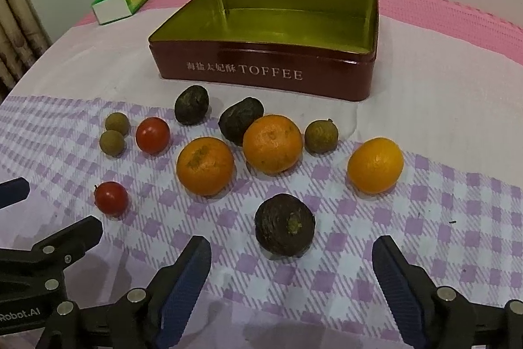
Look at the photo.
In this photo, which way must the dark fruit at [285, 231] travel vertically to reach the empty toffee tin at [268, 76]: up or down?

Up

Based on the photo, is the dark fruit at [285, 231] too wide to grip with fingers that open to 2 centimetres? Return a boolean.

True

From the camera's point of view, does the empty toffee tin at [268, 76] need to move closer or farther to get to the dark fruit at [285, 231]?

Closer

